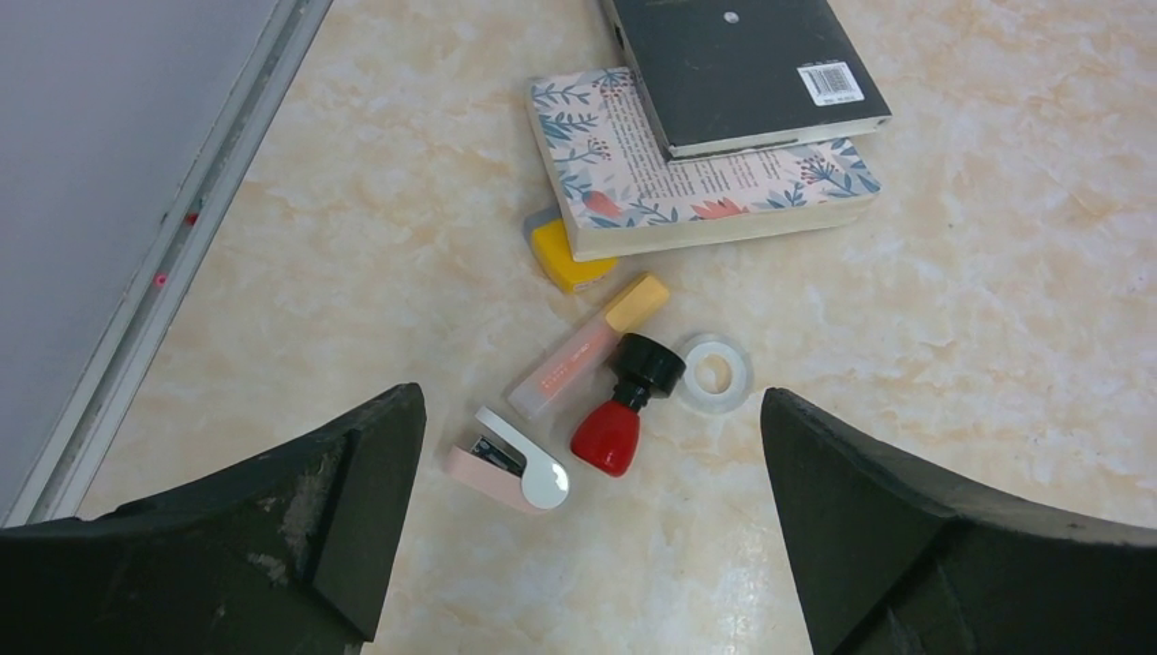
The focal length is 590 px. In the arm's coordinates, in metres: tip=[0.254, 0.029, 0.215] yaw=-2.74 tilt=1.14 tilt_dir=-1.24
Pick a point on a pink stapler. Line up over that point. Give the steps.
Pink stapler: pixel (505, 461)
Spot straight below the gripper: (541, 450)
Offset right in the picture ≈ -0.020 m
Offset up in the picture ≈ -0.006 m
Picture right, in the arm's axes = (cos(yaw), sin(yaw)) = (cos(-2.74), sin(-2.74)) = (-0.920, -0.391)
Picture up, in the arm's axes = (-sin(yaw), cos(yaw)) = (0.391, -0.920)
Move = offset right · picture right + offset up · picture up = -0.020 · (-0.920, -0.391) + (-0.006) · (0.391, -0.920) = (0.016, 0.013) m
Target = tip + move = (0.254, 0.029) + (0.016, 0.013) = (0.270, 0.042) m
Distance to move = √(0.016² + 0.013²) = 0.021 m
Lined up before moving (within 0.02 m)? 0.021 ≥ 0.02, so no
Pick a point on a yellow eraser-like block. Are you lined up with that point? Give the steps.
Yellow eraser-like block: pixel (565, 255)
Spot straight below the gripper: (541, 450)
Offset right in the picture ≈ 0.011 m
Offset up in the picture ≈ 0.113 m
Picture right, in the arm's axes = (cos(yaw), sin(yaw)) = (cos(-2.74), sin(-2.74)) = (-0.920, -0.391)
Picture up, in the arm's axes = (-sin(yaw), cos(yaw)) = (0.391, -0.920)
Move = offset right · picture right + offset up · picture up = 0.011 · (-0.920, -0.391) + 0.113 · (0.391, -0.920) = (0.034, -0.108) m
Target = tip + move = (0.254, 0.029) + (0.034, -0.108) = (0.288, -0.079) m
Distance to move = √(0.034² + (-0.108)²) = 0.113 m
Lined up (within 0.02 m)? 0.113 ≥ 0.02, so no
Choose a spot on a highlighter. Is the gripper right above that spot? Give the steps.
Highlighter: pixel (588, 344)
Spot straight below the gripper: (541, 450)
Offset right in the picture ≈ 0.027 m
Offset up in the picture ≈ 0.063 m
Picture right, in the arm's axes = (cos(yaw), sin(yaw)) = (cos(-2.74), sin(-2.74)) = (-0.920, -0.391)
Picture up, in the arm's axes = (-sin(yaw), cos(yaw)) = (0.391, -0.920)
Move = offset right · picture right + offset up · picture up = 0.027 · (-0.920, -0.391) + 0.063 · (0.391, -0.920) = (0.000, -0.069) m
Target = tip + move = (0.254, 0.029) + (0.000, -0.069) = (0.254, -0.040) m
Distance to move = √(0.000² + (-0.069)²) = 0.069 m
Lined up (within 0.02 m)? 0.069 ≥ 0.02, so no
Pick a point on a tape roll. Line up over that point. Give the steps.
Tape roll: pixel (716, 373)
Spot straight below the gripper: (541, 450)
Offset right in the picture ≈ 0.109 m
Offset up in the picture ≈ 0.049 m
Picture right, in the arm's axes = (cos(yaw), sin(yaw)) = (cos(-2.74), sin(-2.74)) = (-0.920, -0.391)
Picture up, in the arm's axes = (-sin(yaw), cos(yaw)) = (0.391, -0.920)
Move = offset right · picture right + offset up · picture up = 0.109 · (-0.920, -0.391) + 0.049 · (0.391, -0.920) = (-0.081, -0.088) m
Target = tip + move = (0.254, 0.029) + (-0.081, -0.088) = (0.173, -0.059) m
Distance to move = √((-0.081)² + (-0.088)²) = 0.120 m
Lined up before moving (within 0.02 m)? 0.120 ≥ 0.02, so no
